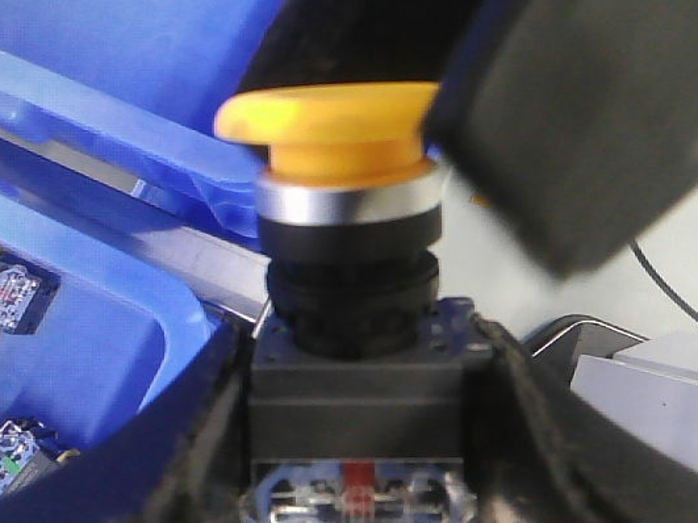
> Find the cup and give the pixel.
Cup not visible.
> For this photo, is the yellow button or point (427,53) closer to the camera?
yellow button
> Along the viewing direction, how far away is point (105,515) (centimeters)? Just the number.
6.3
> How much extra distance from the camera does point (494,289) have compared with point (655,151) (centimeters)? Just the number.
113.8
